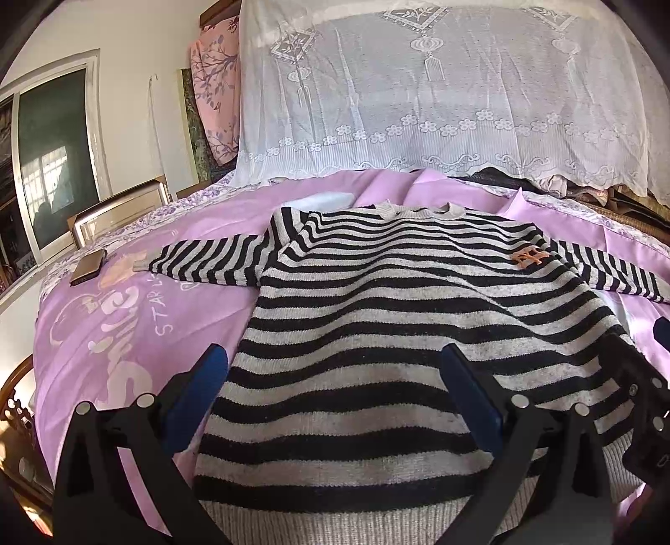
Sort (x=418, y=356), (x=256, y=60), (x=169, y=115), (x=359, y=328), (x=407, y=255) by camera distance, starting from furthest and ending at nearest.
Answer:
1. (x=169, y=115)
2. (x=256, y=60)
3. (x=407, y=255)
4. (x=359, y=328)
5. (x=418, y=356)

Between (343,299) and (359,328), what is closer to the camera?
(359,328)

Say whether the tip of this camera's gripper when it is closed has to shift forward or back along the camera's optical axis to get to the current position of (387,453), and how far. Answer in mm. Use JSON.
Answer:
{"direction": "back", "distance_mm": 33}

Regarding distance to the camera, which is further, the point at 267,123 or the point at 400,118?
the point at 267,123

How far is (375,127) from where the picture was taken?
0.704 m

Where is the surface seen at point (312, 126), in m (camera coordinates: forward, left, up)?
(0.774, 0.069, 0.505)

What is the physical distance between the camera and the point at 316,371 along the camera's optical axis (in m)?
0.154

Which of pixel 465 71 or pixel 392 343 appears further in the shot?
pixel 465 71

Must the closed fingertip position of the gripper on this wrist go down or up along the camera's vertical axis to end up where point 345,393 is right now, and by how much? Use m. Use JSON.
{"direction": "down", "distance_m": 0.030}

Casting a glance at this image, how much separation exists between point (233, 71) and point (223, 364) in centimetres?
148.9

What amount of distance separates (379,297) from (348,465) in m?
0.133

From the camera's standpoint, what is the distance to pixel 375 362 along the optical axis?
5.72 inches

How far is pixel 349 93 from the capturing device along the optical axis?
67.0 centimetres

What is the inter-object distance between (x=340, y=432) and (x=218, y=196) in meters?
0.850

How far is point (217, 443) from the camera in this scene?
0.383 ft

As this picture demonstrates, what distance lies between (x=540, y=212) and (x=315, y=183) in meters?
0.591

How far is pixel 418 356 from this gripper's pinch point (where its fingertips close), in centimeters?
5.7

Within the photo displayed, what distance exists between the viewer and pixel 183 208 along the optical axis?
2.379 feet

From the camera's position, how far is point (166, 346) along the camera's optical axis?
7.71 inches

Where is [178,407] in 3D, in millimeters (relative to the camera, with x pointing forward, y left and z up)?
(66, 51, -44)

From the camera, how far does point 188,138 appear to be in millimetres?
1254

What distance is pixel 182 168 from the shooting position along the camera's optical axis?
1.293 meters

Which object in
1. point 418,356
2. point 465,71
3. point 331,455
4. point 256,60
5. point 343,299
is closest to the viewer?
point 331,455

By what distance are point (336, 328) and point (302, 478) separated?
110 millimetres

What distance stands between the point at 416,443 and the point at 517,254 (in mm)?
295

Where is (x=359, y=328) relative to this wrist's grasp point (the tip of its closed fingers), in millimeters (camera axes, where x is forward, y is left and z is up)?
(44, -19, -1)

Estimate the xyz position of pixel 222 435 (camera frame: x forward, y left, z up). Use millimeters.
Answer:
(122, 65, -95)
